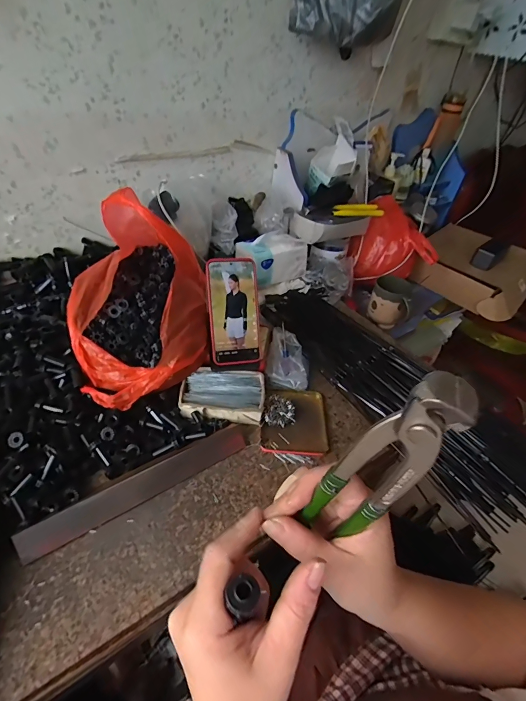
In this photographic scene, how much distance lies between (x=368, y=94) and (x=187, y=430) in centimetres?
99.2

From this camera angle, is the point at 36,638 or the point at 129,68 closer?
the point at 36,638

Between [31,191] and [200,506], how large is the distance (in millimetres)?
632

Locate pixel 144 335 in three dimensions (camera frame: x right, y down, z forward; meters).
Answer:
(-0.182, -0.024, 0.547)

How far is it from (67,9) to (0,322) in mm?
487

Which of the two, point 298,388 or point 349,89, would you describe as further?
point 349,89

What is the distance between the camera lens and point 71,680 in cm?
34.6

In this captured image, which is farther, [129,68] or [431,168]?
[431,168]

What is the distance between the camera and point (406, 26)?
1030 mm

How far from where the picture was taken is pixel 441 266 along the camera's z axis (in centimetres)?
97.1

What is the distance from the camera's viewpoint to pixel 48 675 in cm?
33.0

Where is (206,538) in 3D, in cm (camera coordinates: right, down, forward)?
(-6.8, 22.5, 42.9)

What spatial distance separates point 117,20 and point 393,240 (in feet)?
2.344

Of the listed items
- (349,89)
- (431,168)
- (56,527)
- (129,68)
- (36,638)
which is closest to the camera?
(36,638)

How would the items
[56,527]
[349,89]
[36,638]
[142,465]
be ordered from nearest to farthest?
[36,638], [56,527], [142,465], [349,89]

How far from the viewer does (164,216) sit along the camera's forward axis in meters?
0.674

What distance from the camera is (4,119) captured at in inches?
22.67

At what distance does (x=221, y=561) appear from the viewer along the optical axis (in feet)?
0.674

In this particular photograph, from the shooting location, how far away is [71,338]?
513 mm

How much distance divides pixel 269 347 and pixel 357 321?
242mm

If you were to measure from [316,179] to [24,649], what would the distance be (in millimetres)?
1009

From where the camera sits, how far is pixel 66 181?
676 mm

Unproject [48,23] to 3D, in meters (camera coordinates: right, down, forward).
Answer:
(-0.323, -0.492, 0.538)
